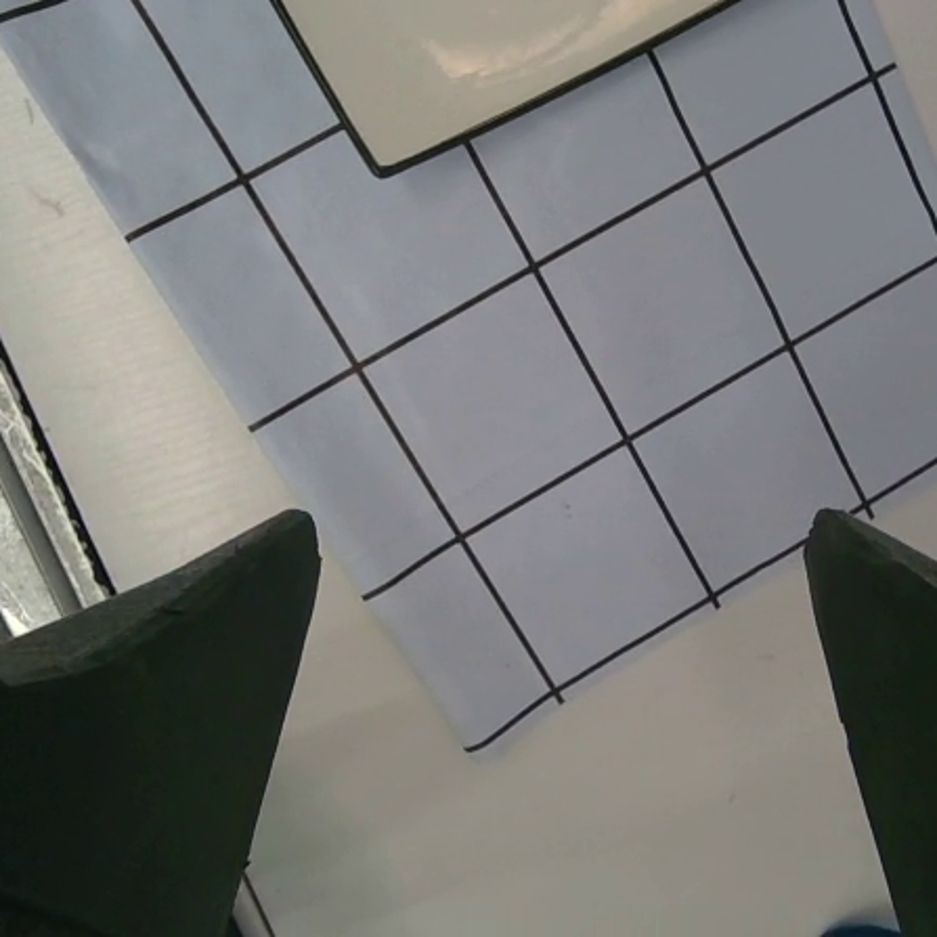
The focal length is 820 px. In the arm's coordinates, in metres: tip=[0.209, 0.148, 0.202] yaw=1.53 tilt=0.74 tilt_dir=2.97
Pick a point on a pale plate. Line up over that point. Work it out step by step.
Pale plate: pixel (441, 34)
Spot straight below the gripper: (504, 400)
Error right in the image ≈ -0.024 m
Error up in the image ≈ 0.142 m
Image right, in the arm's axes = (cos(yaw), sin(yaw)) = (cos(1.53), sin(1.53)) = (0.041, 0.999)
Image up, in the arm's axes = (-sin(yaw), cos(yaw)) = (-0.999, 0.041)
Move = error right * image right + error up * image up = -0.024 * (0.041, 0.999) + 0.142 * (-0.999, 0.041) = (-0.143, -0.018) m
New position = tip + move = (0.209, 0.148) + (-0.143, -0.018) = (0.066, 0.130) m
Distance to move = sqrt((-0.143)^2 + (-0.018)^2) = 0.144 m
Lined up already (within 0.02 m)? 0.144 >= 0.02, so no
